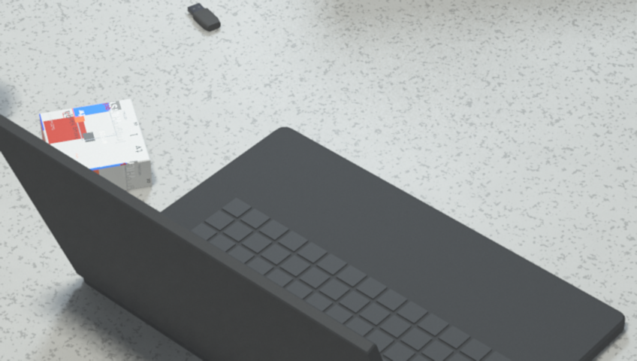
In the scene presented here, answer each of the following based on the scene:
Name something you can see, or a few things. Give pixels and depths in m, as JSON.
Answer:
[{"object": "USB stick", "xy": [204, 17], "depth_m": 1.686}]

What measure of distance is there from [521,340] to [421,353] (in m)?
0.07

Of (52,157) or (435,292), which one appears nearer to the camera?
(52,157)

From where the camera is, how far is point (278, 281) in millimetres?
1432

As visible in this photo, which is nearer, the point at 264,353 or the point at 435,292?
the point at 264,353

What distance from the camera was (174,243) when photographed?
1.21m

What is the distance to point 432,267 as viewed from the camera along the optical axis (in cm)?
144.5

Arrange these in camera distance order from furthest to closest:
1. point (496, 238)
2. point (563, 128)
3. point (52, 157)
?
1. point (563, 128)
2. point (496, 238)
3. point (52, 157)

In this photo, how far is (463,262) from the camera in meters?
1.45

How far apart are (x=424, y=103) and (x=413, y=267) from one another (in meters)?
0.21

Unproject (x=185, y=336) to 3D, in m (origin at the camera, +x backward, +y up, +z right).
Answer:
(-1.373, -0.108, -0.093)

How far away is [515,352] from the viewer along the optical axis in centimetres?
137.9

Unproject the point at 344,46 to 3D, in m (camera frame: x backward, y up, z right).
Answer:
(-1.669, 0.113, 0.022)

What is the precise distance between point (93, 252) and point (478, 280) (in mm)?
282

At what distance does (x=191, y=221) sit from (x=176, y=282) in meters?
0.21

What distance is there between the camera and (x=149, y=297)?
1354 millimetres

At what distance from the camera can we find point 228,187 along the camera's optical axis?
1513mm

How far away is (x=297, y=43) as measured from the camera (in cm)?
167.1
